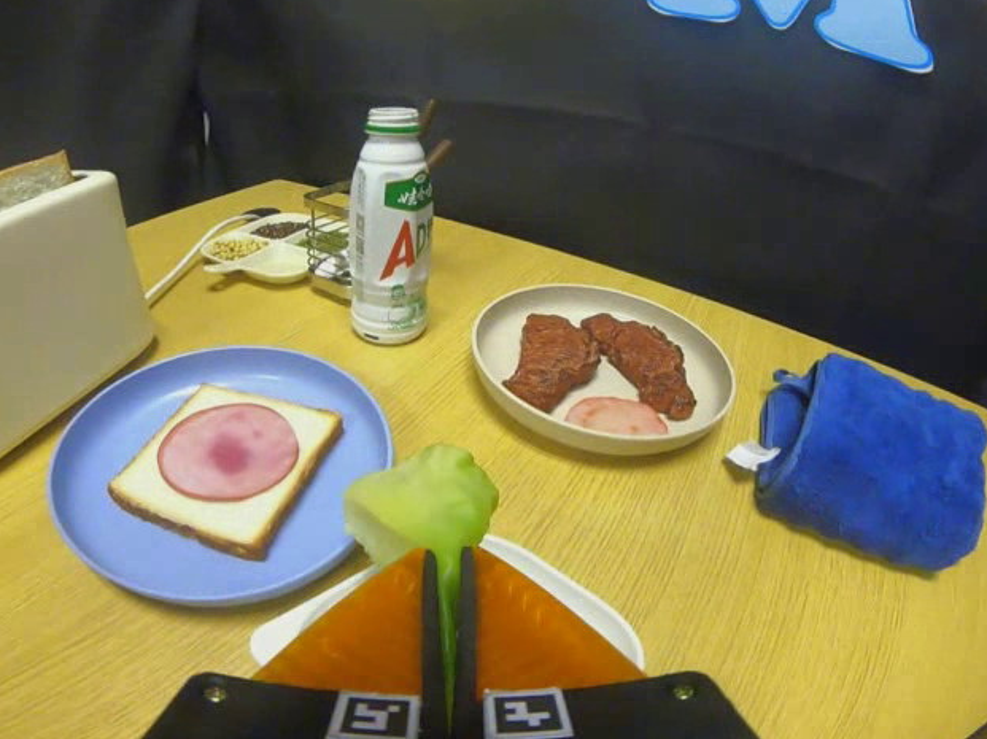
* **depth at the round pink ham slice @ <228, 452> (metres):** 0.263
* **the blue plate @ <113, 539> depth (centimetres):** 21.2
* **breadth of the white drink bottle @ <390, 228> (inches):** 2.4
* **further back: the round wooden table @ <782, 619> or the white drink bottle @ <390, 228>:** white drink bottle
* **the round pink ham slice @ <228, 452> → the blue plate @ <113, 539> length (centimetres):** 9.2
